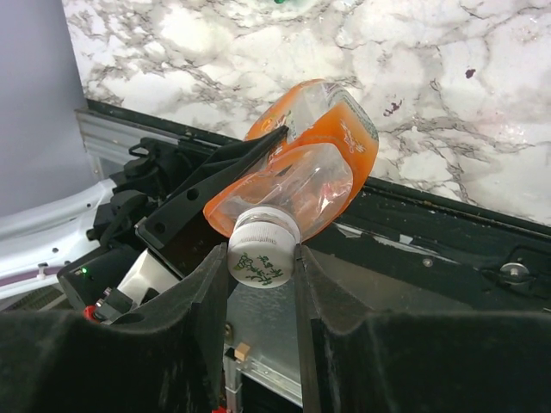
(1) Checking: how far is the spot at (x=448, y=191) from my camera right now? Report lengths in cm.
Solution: Its depth is about 40.1 cm.
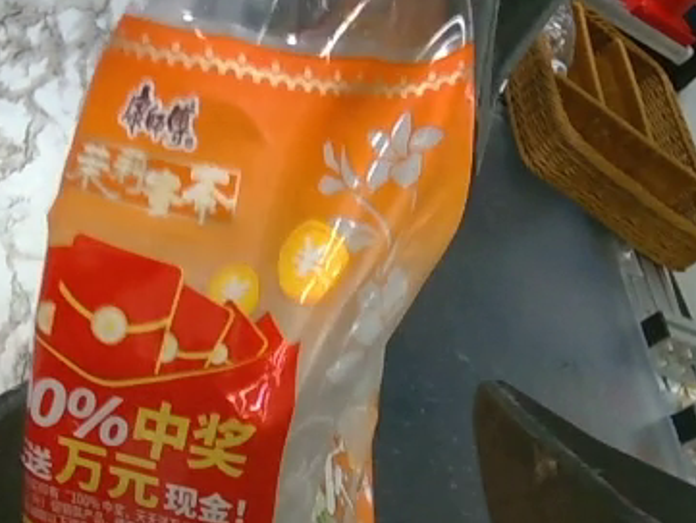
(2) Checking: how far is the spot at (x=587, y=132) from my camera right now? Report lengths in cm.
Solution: Its depth is about 92.6 cm.
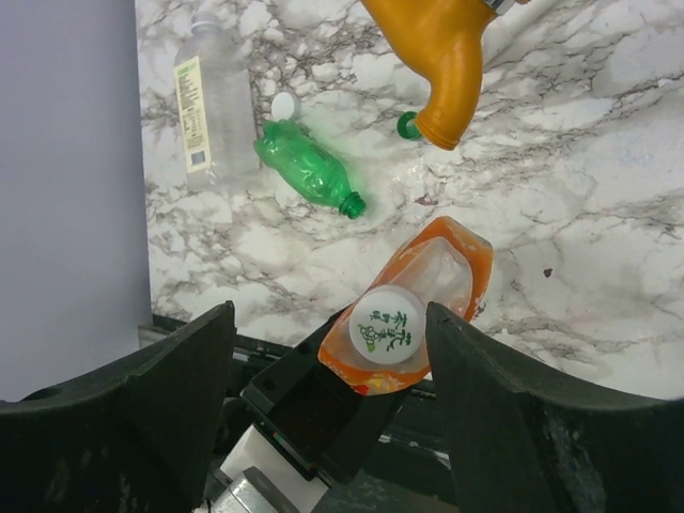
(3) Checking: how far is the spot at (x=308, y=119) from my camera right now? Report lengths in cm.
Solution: Its depth is about 54.0 cm.
